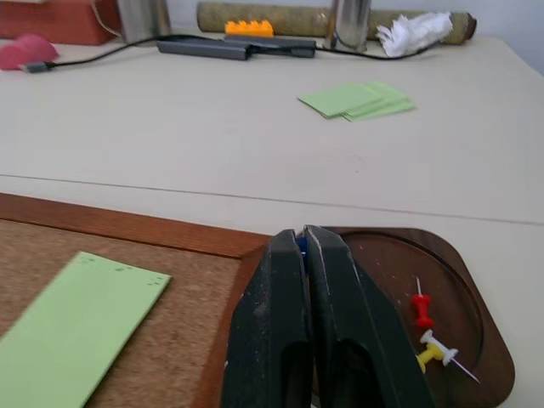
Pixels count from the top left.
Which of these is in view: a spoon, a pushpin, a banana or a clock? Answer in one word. Pushpin
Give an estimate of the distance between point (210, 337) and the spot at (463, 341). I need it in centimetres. Around 10.6cm
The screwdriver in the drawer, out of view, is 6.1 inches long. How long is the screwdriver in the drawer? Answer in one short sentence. The screwdriver is 6.1 inches long.
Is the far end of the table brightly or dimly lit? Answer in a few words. Fairly brightly lit
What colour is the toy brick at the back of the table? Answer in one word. Orange
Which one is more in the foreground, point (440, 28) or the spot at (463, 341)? The spot at (463, 341)
